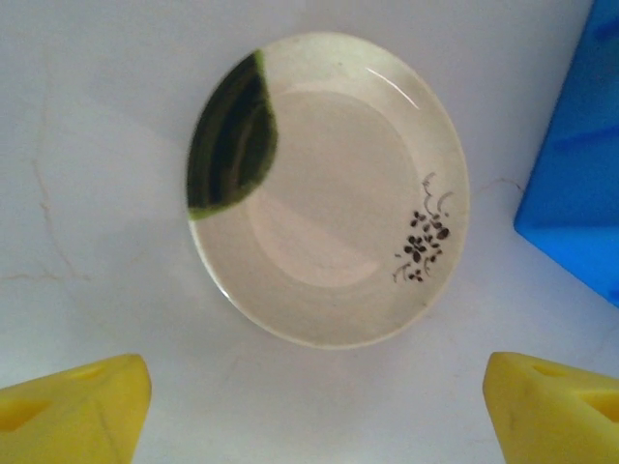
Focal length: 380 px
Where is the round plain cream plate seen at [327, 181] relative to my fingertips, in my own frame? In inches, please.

Right 0.2 inches, up 0.4 inches, forward 4.6 inches

